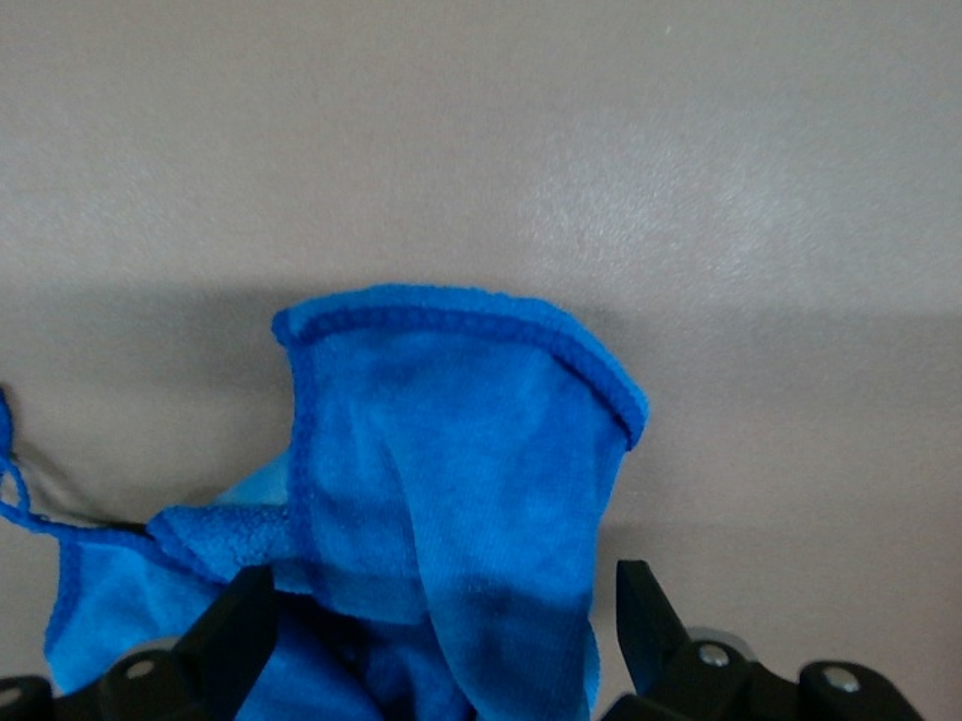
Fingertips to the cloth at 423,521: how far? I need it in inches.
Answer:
1.7 in.
